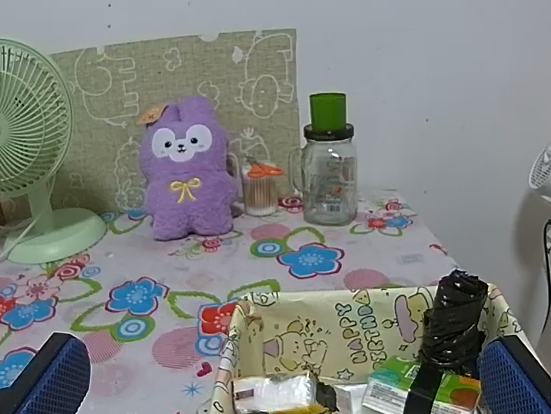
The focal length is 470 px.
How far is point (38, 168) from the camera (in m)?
0.564
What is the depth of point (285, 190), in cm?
79.1
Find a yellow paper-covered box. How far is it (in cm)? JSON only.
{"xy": [340, 334], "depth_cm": 34.3}
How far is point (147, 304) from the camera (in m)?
0.515
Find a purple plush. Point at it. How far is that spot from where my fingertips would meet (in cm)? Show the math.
Where the fingertips would meet: pixel (287, 333), depth ≈ 12.9 cm
Purple plush: pixel (191, 188), depth ≈ 66.1 cm
Ahead = object depth − fingertip depth = 66.1 − 12.9 = 53.2 cm
Right of the fingertips ≈ -13.1 cm
Down from the fingertips ≈ -5.7 cm
Distance = √(ahead² + right² + down²) = √(53.2² + (-13.1)² + (-5.7)²) = 55.1 cm
